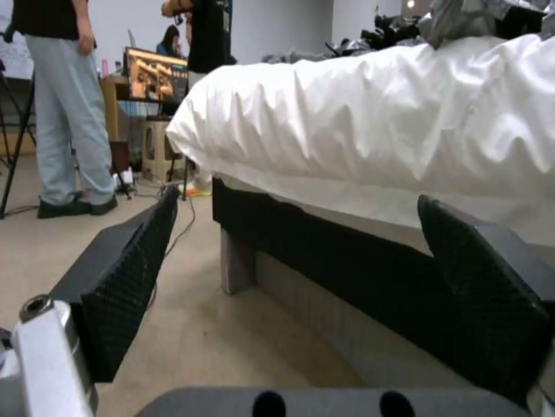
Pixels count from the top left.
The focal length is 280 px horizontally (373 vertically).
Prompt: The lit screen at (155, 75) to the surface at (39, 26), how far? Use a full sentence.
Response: The surface at (39, 26) lies at a distance from the lit screen at (155, 75) of about 955 mm.

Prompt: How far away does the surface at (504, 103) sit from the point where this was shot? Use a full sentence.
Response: The surface at (504, 103) has a depth from the camera of 299 mm.

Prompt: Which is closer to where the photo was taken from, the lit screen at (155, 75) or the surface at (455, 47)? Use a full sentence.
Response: Depth-wise, of the lit screen at (155, 75) and the surface at (455, 47), the nearer is the surface at (455, 47).

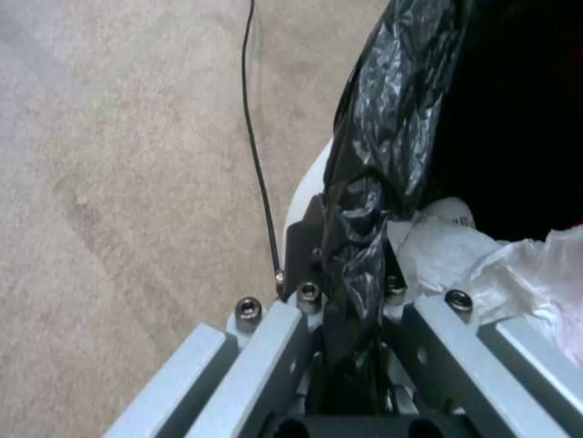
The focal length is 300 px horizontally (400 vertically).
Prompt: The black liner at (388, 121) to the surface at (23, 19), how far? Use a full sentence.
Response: The surface at (23, 19) lies at a distance from the black liner at (388, 121) of about 946 mm.

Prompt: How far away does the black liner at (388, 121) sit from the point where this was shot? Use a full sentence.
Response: The black liner at (388, 121) has a depth from the camera of 99 mm.

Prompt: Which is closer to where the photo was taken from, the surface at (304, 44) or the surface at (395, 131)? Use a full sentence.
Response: Depth-wise, of the surface at (304, 44) and the surface at (395, 131), the nearer is the surface at (395, 131).

